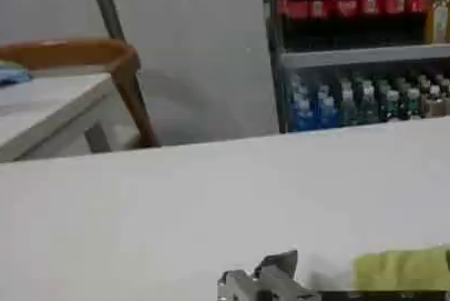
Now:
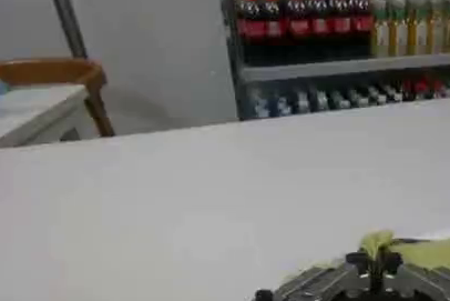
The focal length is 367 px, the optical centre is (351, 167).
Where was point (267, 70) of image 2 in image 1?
[309, 56]
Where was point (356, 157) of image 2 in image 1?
[446, 202]
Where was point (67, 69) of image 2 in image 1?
[99, 51]
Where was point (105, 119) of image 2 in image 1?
[140, 106]
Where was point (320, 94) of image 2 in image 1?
[366, 84]
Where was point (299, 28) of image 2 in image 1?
[346, 8]
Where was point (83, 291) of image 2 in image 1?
out of view
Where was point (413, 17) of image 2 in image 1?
out of view
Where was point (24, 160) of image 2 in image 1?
[17, 182]
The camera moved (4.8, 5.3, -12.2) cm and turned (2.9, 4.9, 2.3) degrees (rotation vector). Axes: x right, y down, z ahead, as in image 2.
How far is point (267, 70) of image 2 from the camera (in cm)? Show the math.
Same point in image 1: (309, 56)
Lens distortion: small
With the camera's turn undone = (309, 56) rotated by (-2.9, -4.9, -2.3) degrees = (274, 77)
Disparity in x = 274 - 267 = 7 px, too small to triangulate
Estimated depth ≈ 122.9 cm
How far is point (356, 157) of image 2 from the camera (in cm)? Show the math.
Same point in image 1: (446, 202)
Lens distortion: small
With the camera's turn undone = (446, 202) rotated by (-2.9, -4.9, -2.3) degrees = (415, 217)
Disparity in y = 217 - 157 = 60 px
Pixels from centre = 217 - 167 = 50 px
Depth = (focal length * move down - pixels from centre * move ahead) / disparity = (367 * 5.3 - 50 * (-12.2)) / 60 = (1945.1 - (-610)) / 60 = 2555.1 / 60 = 42.6 cm
